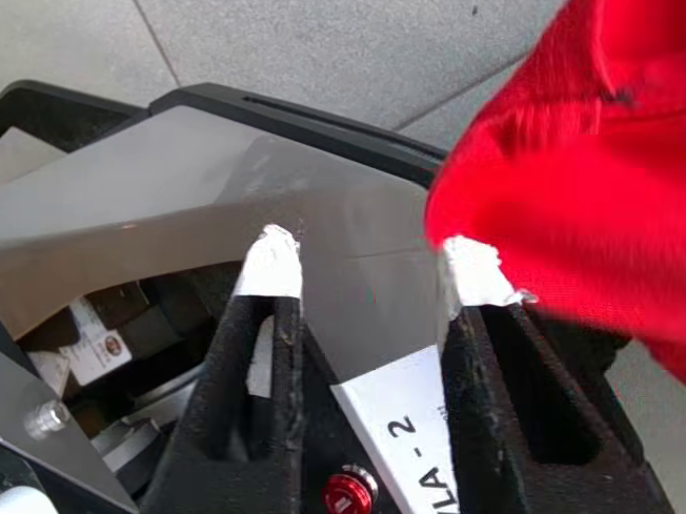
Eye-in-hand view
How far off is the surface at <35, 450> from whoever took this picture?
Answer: 7.9 inches
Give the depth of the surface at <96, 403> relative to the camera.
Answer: 18.7 inches
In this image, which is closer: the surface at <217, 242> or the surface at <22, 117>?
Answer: the surface at <217, 242>
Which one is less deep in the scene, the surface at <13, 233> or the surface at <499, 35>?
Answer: the surface at <13, 233>
